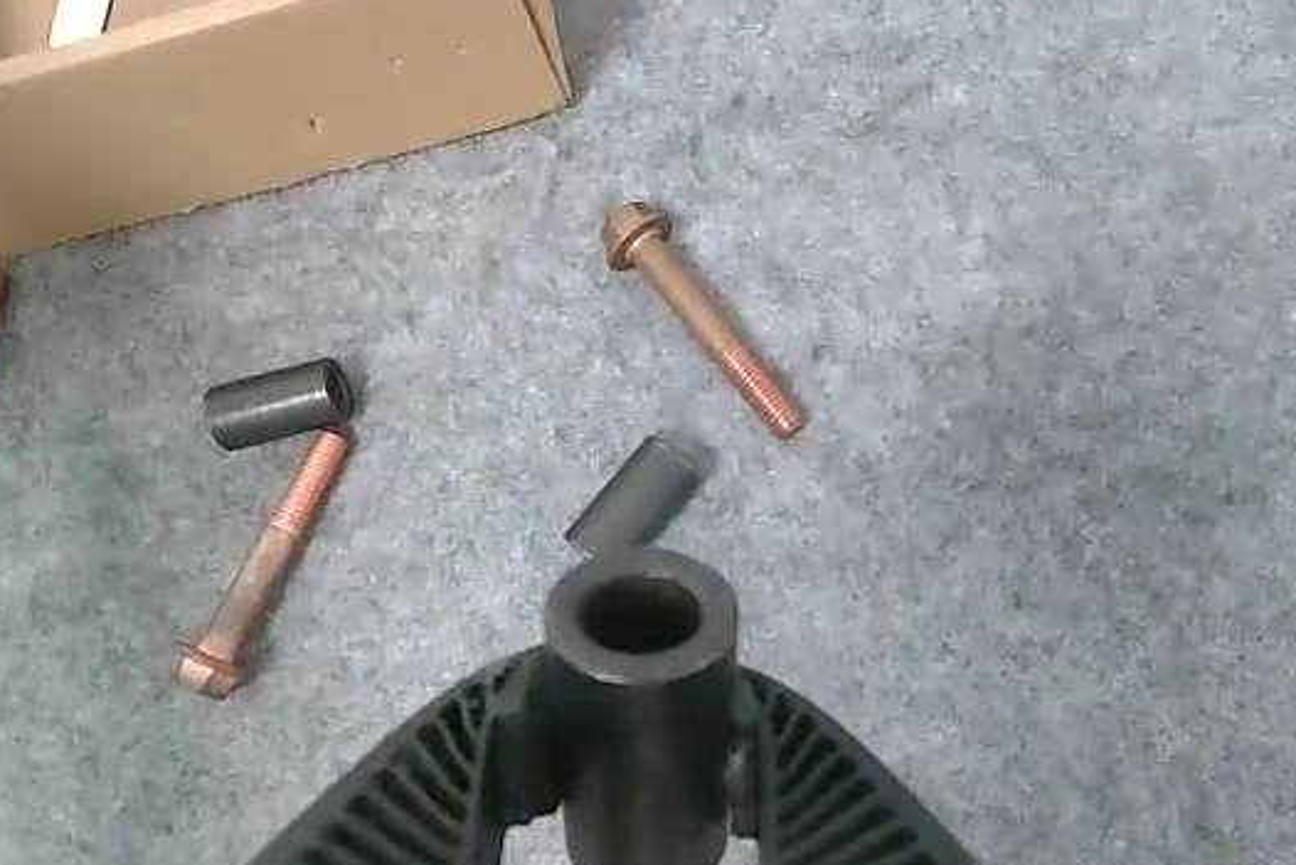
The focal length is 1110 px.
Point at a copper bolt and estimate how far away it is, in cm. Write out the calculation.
Location: (636, 235)
Endpoints: (611, 213), (805, 410)
Span in the image = √((805 - 611)² + (410 - 213)²) = 276 px
Physical span ≈ 7.3 cm
Distance from the camera = focal length · physical span / span in the image = 1110 · 7.3 / 276 = 29.4 cm
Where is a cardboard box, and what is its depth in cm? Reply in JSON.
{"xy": [242, 77], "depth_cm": 27.9}
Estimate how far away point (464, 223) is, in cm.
31.8
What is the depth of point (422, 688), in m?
0.287
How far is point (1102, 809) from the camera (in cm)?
25.9
